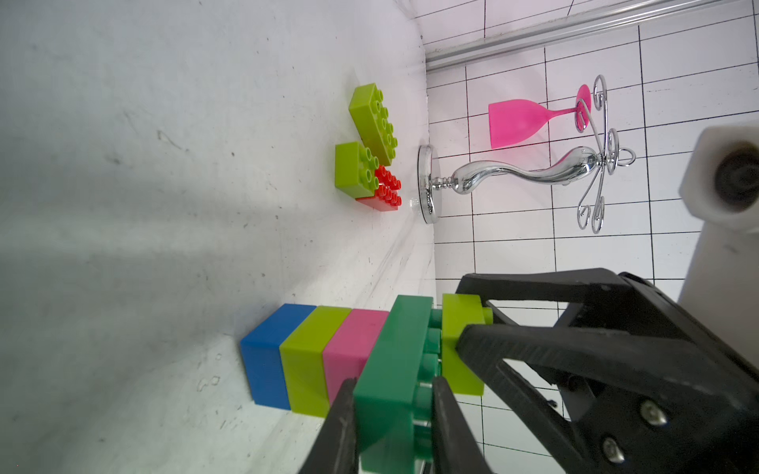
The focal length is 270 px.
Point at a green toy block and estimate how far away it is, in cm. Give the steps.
Pixel: (367, 111)
Edge pixels: (358, 131), (388, 121)
Size in the image = √((388 - 358)² + (131 - 121)²) = 32 px
True size ≈ 2.9 cm
Depth = focal length · true size / size in the image = 270 · 2.9 / 32 = 24.5 cm
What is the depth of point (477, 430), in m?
0.617
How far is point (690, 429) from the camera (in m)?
0.084
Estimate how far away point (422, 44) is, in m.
0.570
